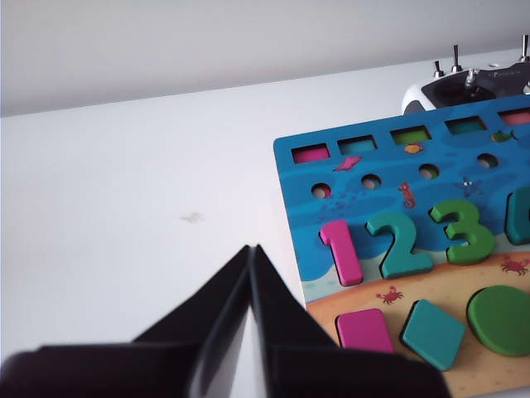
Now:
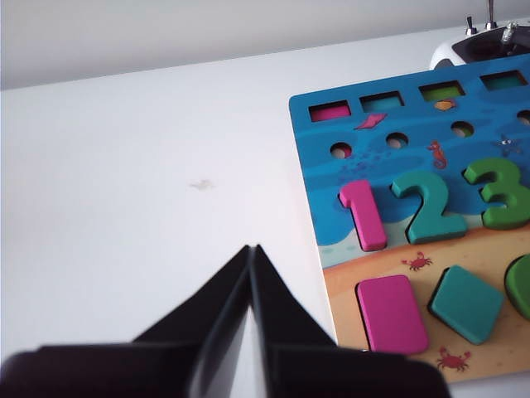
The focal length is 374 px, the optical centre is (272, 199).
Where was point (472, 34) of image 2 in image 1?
[439, 77]
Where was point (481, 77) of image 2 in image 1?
[446, 122]
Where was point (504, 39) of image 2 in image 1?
[467, 84]
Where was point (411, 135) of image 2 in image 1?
[384, 176]
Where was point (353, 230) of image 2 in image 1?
[332, 266]
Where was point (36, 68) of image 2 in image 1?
[27, 99]
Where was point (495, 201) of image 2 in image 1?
[458, 238]
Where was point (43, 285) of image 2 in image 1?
[40, 320]
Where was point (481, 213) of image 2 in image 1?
[446, 250]
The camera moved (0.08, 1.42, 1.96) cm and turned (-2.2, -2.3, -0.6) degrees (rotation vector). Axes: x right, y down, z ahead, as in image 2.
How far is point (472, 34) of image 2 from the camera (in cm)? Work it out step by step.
In image 1: (439, 77)
Lens distortion: small
With the camera's turn undone = (439, 77) rotated by (2.2, 2.3, 0.6) degrees = (461, 60)
Shift in y = 60 − 34 = 26 px
Pixels from centre = 60 − 199 = -139 px
Depth = (focal length × move down − pixels from centre × move ahead) ÷ shift = (374 × 1.42 − (-139) × 1.96) ÷ 26 = (531.08 − (-272.44)) ÷ 26 = 803.52 ÷ 26 = 30.9 cm
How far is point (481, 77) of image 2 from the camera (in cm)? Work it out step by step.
In image 1: (446, 122)
Lens distortion: small
With the camera's turn undone = (446, 122) rotated by (2.2, 2.3, 0.6) degrees = (467, 107)
Shift in y = 107 − 77 = 30 px
Pixels from centre = 107 − 199 = -92 px
Depth = (focal length × move down − pixels from centre × move ahead) ÷ shift = (374 × 1.42 − (-92) × 1.96) ÷ 30 = (531.08 − (-180.32)) ÷ 30 = 711.4 ÷ 30 = 23.7 cm
